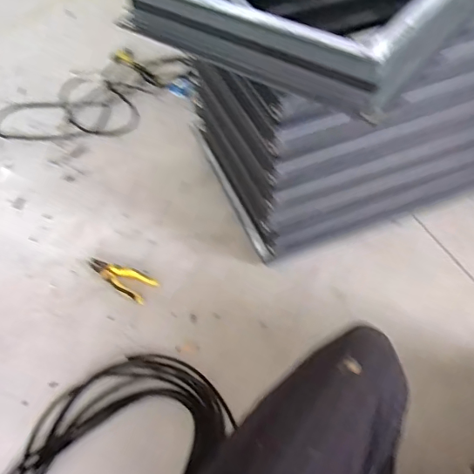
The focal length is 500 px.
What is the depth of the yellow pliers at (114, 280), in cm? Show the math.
Edges: (89, 262), (158, 285)
Physical span parallel to the image plane ≈ 18.5 cm
Apparent span = sqrt((158 - 89)^2 + (285 - 262)^2) = 73 px
Distance from the camera = focal length * physical span / apparent span = 500 * 18.5 / 73 = 126.7 cm
